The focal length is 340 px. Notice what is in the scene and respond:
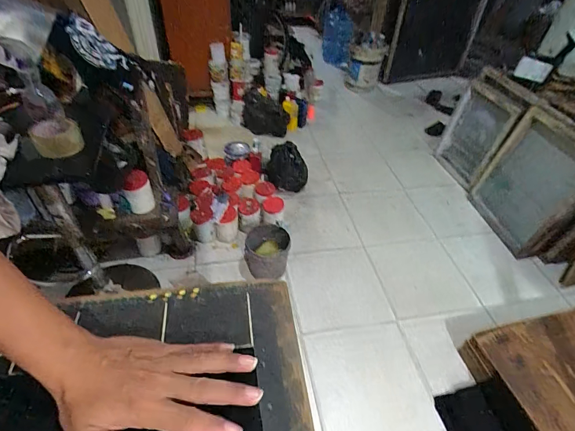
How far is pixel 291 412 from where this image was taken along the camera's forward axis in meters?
0.337

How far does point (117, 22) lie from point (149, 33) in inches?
37.77

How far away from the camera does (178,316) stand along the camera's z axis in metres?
0.416

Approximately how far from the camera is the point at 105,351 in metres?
0.333

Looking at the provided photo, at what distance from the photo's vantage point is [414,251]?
64.11 inches

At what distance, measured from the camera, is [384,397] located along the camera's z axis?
1.209 metres

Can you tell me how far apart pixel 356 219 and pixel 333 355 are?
0.751 meters

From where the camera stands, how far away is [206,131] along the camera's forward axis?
2463mm

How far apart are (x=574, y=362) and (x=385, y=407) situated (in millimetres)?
656

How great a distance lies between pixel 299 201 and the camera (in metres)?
1.878

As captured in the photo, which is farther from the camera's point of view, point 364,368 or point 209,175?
point 209,175

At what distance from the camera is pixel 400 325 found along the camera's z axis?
1.406 meters

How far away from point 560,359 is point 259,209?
1.281 meters

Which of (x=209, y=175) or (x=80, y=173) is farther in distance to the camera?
(x=209, y=175)

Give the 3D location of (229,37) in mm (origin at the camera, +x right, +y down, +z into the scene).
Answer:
(-355, -1092, 2098)

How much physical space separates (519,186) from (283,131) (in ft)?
4.414

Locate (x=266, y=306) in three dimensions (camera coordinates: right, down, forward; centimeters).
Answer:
(-2.6, 11.3, 42.4)

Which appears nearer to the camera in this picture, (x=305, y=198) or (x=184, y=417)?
(x=184, y=417)

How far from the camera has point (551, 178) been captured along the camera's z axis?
154.8 cm

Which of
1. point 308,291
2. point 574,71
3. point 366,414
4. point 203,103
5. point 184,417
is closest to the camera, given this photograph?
point 184,417

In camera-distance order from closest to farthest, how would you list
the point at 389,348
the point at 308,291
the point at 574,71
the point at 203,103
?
1. the point at 389,348
2. the point at 308,291
3. the point at 574,71
4. the point at 203,103

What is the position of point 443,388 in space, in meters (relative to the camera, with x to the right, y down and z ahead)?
(0.573, 0.634, 1.251)

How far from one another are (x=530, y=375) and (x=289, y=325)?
113.4 centimetres
